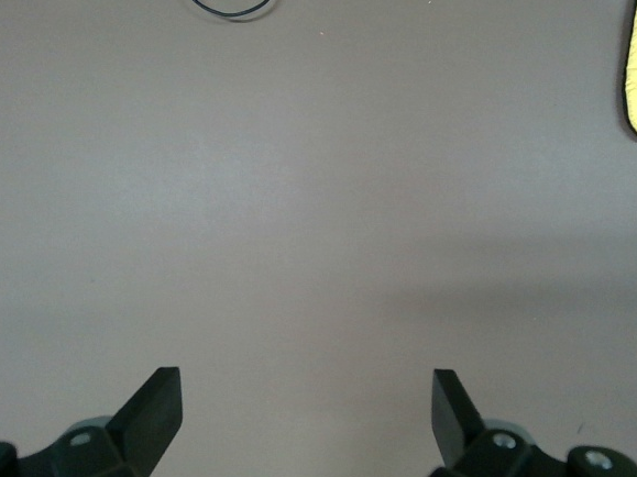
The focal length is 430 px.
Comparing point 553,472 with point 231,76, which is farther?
point 231,76

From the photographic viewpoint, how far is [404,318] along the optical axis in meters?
0.613

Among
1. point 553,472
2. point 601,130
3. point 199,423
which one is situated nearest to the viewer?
point 553,472

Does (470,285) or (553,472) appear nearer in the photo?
(553,472)

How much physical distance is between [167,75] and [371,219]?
355 millimetres

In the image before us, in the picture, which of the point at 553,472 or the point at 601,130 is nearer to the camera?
the point at 553,472

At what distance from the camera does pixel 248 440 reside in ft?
2.105

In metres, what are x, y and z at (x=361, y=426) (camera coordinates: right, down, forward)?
(0.064, 0.279, 0.630)

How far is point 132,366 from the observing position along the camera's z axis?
0.644m

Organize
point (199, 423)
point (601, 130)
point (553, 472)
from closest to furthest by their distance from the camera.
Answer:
point (553, 472) → point (601, 130) → point (199, 423)

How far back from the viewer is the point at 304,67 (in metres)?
0.596

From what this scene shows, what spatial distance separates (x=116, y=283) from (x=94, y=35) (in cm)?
35.7

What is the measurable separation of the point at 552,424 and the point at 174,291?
58.8 centimetres

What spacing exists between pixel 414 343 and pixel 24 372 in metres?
0.584

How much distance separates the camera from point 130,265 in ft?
2.076

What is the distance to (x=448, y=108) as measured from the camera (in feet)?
1.929

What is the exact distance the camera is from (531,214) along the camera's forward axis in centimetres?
59.1

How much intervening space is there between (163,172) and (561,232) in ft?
1.890

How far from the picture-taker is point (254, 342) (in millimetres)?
630

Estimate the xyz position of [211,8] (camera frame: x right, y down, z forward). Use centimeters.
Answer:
(-15.0, -32.5, 59.8)

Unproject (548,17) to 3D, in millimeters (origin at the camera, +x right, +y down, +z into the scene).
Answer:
(319, -307, 571)

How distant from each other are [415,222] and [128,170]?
16.52 inches

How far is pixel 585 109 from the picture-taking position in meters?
0.577
